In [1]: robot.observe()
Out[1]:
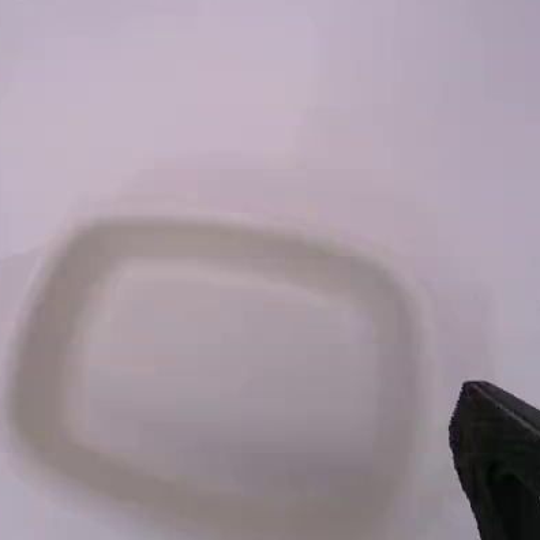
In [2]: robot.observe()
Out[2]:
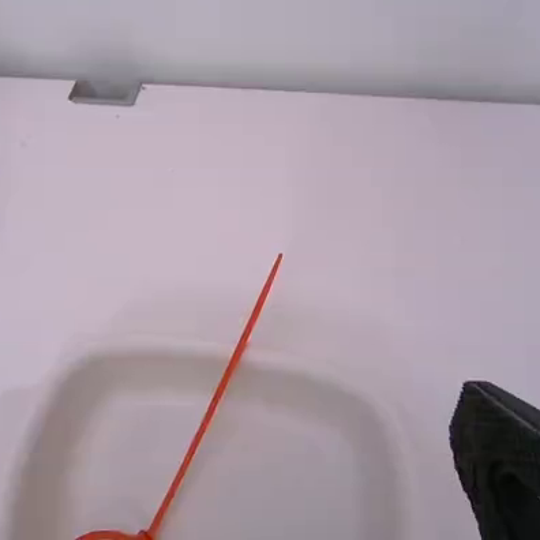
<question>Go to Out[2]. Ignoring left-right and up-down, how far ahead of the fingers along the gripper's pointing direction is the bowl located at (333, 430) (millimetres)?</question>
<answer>139 millimetres</answer>
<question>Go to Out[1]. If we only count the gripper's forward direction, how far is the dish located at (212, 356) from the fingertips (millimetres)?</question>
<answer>146 millimetres</answer>
